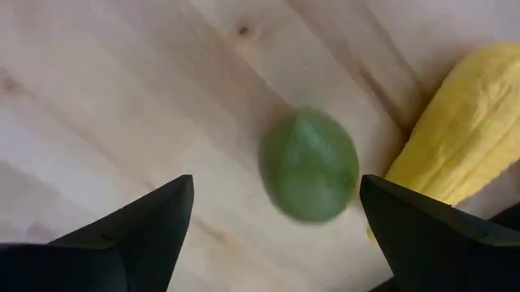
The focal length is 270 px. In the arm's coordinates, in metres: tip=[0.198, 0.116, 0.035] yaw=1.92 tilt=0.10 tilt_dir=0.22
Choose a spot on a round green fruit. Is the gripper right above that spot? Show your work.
Round green fruit: pixel (309, 165)
Spot straight below the gripper: (279, 148)
Error right in the image ≈ 0.016 m
Error up in the image ≈ -0.007 m
Image right, in the arm's axes = (cos(yaw), sin(yaw)) = (cos(1.92), sin(1.92)) = (-0.342, 0.940)
Image up, in the arm's axes = (-sin(yaw), cos(yaw)) = (-0.940, -0.342)
Move = error right * image right + error up * image up = 0.016 * (-0.342, 0.940) + (-0.007) * (-0.940, -0.342) = (0.001, 0.017) m
Goal = tip + move = (0.198, 0.116) + (0.001, 0.017) = (0.199, 0.133) m
Distance to move = sqrt(0.001^2 + 0.017^2) = 0.017 m
Lined up (within 0.02 m)? 0.017 < 0.02, so yes
